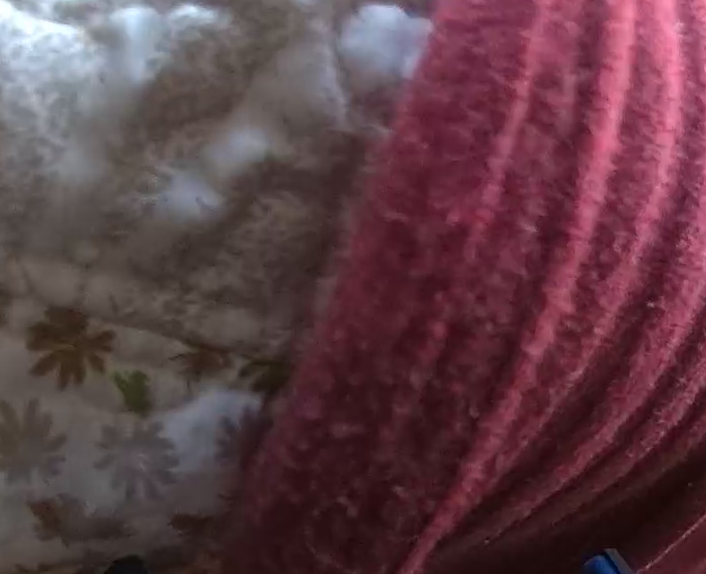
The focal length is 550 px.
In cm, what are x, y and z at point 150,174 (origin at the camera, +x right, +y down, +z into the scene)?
(-3.4, -2.0, 8.9)

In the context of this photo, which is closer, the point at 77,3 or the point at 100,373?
the point at 77,3

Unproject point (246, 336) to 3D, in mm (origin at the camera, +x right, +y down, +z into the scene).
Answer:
(-21, 9, 108)

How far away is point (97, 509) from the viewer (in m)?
0.102

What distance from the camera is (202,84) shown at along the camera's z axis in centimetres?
8.8

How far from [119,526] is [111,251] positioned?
6.1 cm

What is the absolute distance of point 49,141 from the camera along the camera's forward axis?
7.9 centimetres

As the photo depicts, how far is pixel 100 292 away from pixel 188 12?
0.170 feet

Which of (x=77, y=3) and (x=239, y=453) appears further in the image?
(x=239, y=453)

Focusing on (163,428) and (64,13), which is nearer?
(64,13)

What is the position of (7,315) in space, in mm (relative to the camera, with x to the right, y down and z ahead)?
(-62, 2, 85)

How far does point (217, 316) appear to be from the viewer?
0.341 feet

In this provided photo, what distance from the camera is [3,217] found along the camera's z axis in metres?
0.079

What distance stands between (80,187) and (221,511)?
0.077m

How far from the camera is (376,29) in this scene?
96 mm

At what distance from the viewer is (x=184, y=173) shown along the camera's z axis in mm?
92

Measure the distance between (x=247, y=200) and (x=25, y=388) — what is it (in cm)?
5.5

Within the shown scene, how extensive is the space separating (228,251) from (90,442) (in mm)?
47

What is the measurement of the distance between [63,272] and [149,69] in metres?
0.038

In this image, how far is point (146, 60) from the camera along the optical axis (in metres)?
0.082

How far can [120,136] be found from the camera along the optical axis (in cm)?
8.4
